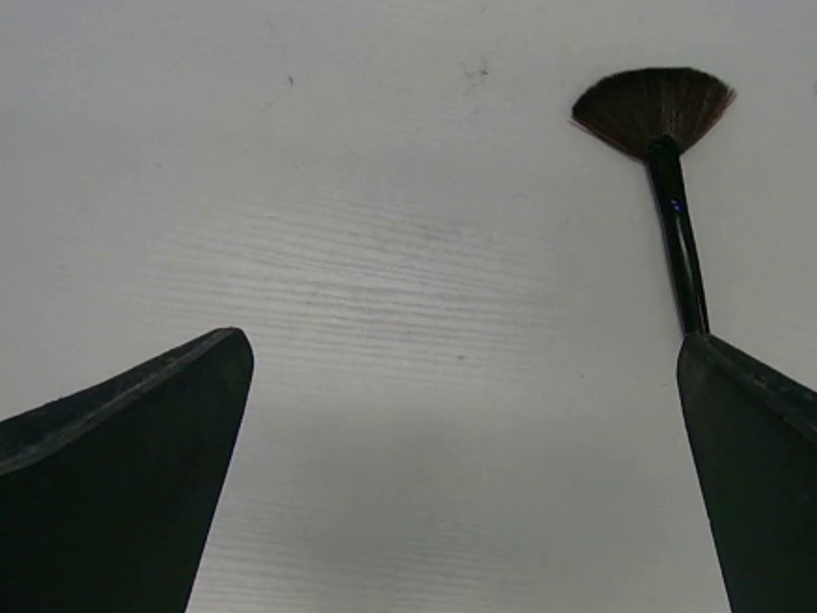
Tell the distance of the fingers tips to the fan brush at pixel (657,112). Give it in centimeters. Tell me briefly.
The fan brush at pixel (657,112) is 25.5 cm away.
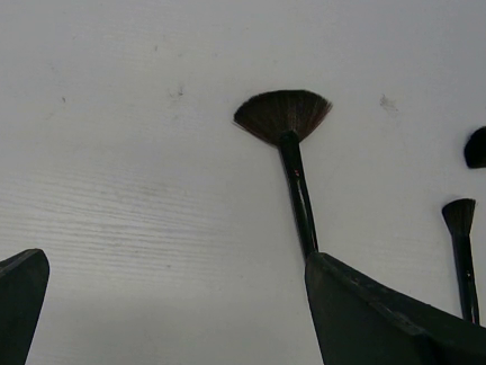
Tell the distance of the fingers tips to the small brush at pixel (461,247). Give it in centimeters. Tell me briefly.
The small brush at pixel (461,247) is 34.0 cm away.
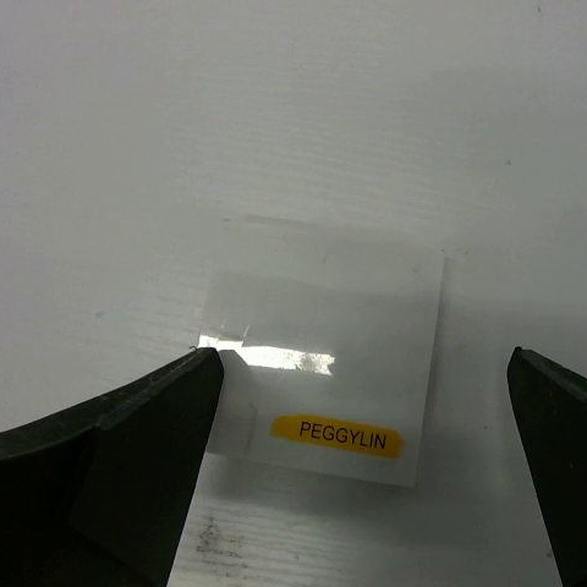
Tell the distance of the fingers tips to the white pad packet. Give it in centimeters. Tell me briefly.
The white pad packet is 1.8 cm away.
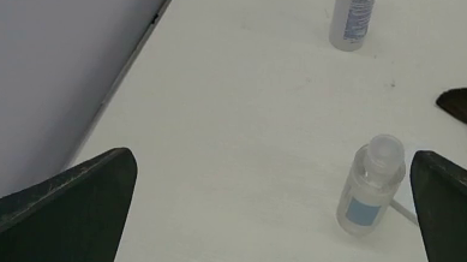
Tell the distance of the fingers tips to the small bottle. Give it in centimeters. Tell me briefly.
The small bottle is 22.0 cm away.
